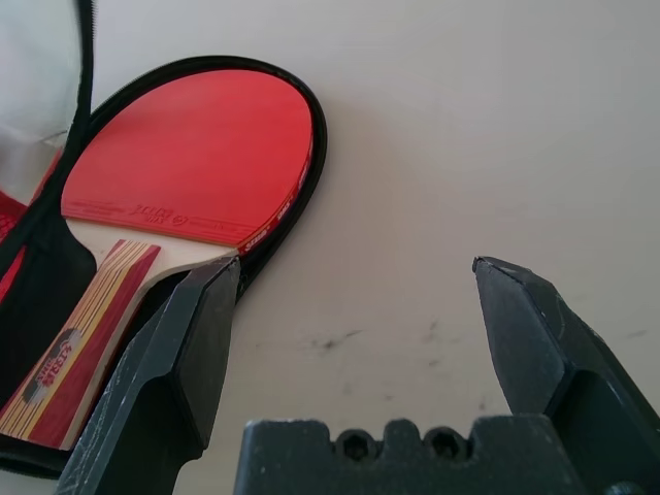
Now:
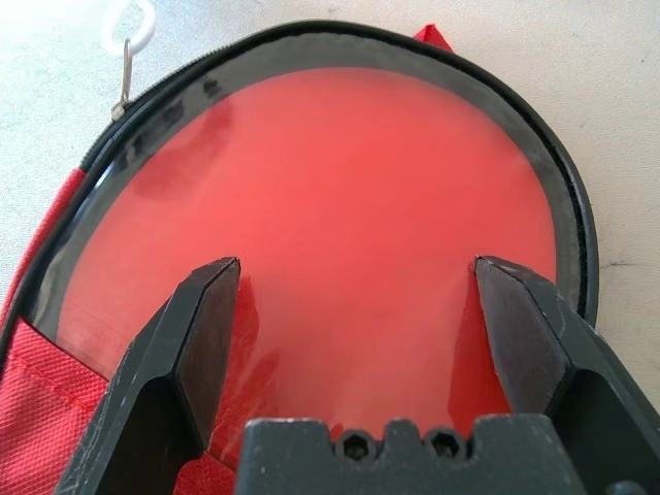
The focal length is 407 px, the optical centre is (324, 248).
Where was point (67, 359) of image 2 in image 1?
out of view
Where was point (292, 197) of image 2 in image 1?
hidden
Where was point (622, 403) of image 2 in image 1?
on the gripper
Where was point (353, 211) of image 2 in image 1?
hidden
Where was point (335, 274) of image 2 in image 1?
hidden
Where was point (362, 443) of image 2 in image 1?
on the gripper
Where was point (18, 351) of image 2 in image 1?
out of view
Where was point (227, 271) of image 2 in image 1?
on the gripper
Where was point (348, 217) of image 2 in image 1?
hidden
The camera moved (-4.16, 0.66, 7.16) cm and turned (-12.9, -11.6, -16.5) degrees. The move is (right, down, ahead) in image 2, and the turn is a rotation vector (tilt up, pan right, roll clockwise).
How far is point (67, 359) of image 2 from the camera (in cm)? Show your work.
Same point in image 1: out of view, so can't triangulate
Estimated depth ~ 12.8 cm
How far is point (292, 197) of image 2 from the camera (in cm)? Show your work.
Same point in image 1: hidden, so can't triangulate
Estimated depth ~ 15.1 cm
